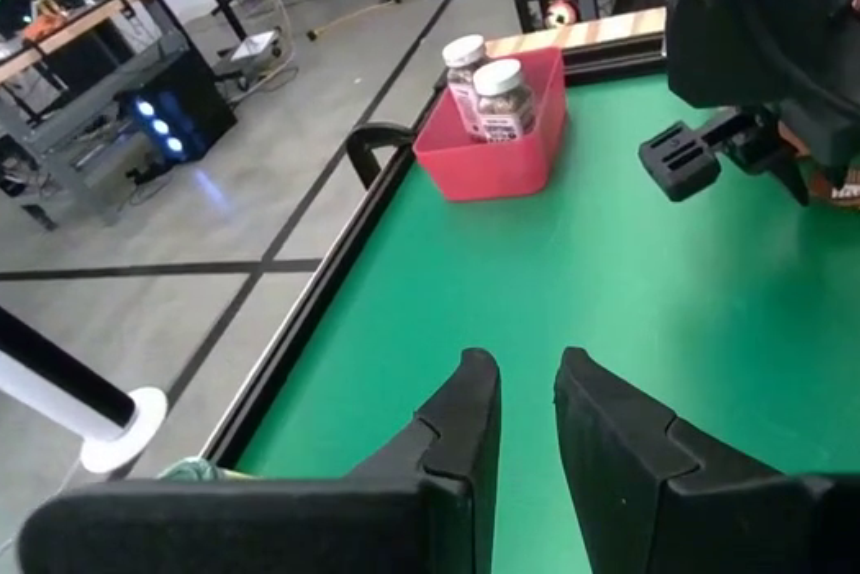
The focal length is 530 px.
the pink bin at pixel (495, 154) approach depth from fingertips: 16 inches
